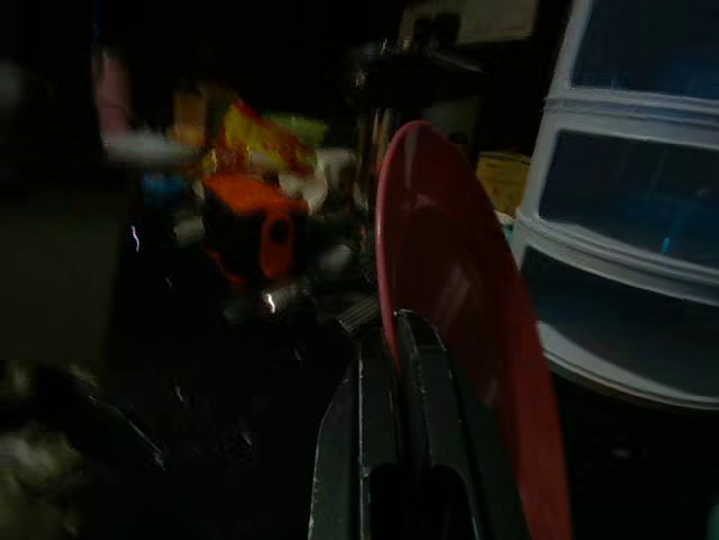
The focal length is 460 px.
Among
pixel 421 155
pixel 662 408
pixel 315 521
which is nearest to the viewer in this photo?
pixel 315 521

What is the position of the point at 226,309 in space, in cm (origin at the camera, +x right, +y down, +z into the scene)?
(-12.1, 4.5, 40.4)

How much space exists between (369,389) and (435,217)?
0.12m

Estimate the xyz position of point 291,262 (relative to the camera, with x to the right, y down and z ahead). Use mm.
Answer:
(-79, 4, 513)

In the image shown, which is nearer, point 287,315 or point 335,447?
point 335,447

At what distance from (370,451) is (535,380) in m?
0.17

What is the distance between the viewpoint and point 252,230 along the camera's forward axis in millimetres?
468

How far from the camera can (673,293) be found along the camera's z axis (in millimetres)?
342

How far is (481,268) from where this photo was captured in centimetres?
22.4

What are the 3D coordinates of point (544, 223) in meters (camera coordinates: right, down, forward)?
(0.171, -0.033, 0.423)

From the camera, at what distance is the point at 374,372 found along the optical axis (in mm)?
83

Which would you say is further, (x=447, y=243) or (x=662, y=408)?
(x=662, y=408)

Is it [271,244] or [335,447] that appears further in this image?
[271,244]

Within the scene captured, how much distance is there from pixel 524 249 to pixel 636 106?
0.484ft

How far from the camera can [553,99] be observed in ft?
1.36

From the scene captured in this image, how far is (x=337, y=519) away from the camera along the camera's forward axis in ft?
0.20

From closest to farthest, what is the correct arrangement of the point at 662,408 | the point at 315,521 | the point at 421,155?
1. the point at 315,521
2. the point at 421,155
3. the point at 662,408

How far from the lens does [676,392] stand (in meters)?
0.38

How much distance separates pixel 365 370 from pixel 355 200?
596 mm

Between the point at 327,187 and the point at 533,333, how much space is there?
491 mm

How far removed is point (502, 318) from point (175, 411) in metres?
0.20

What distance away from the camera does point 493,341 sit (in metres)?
0.22

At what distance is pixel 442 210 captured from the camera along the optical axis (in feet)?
0.64
